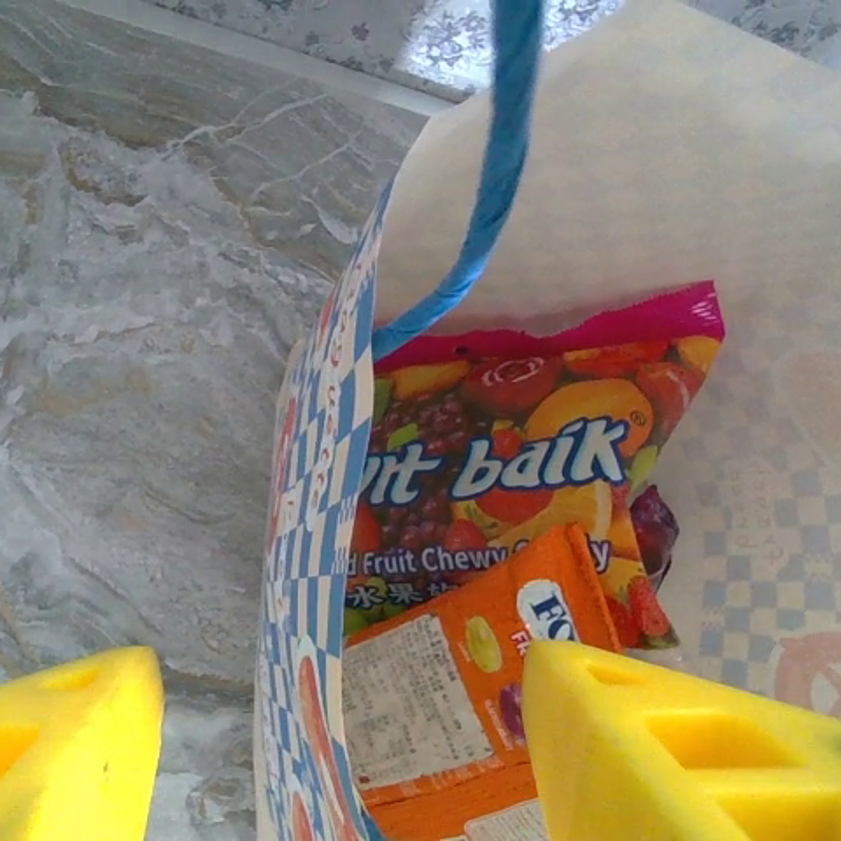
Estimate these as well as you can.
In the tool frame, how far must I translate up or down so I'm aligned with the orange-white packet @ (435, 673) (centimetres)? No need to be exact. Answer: Go 11 centimetres down.
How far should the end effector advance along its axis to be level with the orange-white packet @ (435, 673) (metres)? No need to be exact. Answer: Close to 0.11 metres.
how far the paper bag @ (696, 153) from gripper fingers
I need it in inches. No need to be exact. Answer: Looks like 7 inches.
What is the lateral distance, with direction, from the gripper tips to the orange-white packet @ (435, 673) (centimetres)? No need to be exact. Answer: Estimate: 3 centimetres to the right.
